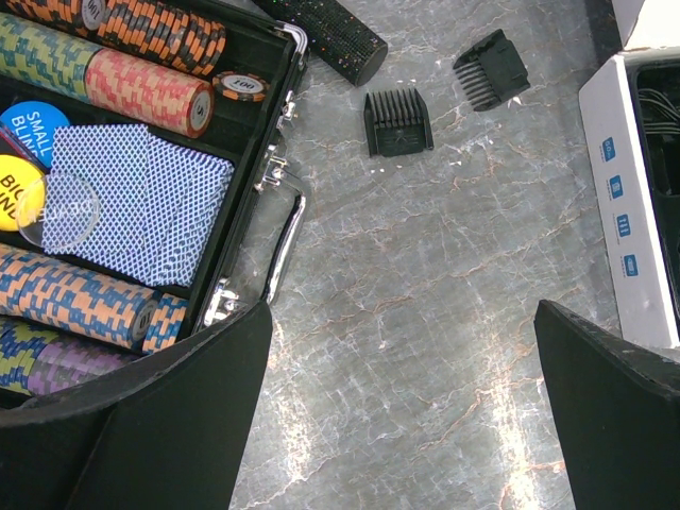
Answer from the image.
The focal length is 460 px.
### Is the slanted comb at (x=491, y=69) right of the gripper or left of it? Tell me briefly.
It's right for the slanted comb at (x=491, y=69).

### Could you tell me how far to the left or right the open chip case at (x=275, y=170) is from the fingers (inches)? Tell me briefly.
About 3.4 inches to the left.

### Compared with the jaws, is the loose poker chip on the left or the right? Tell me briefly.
I'm going with left.

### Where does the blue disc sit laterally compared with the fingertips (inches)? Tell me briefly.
I'd say 10.1 inches to the left.

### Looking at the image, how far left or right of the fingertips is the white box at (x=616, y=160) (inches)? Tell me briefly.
Roughly 6.1 inches to the right for the white box.

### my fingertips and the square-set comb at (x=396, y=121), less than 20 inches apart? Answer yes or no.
yes

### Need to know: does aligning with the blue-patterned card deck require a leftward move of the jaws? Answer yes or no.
yes

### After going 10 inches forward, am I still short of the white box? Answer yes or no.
no

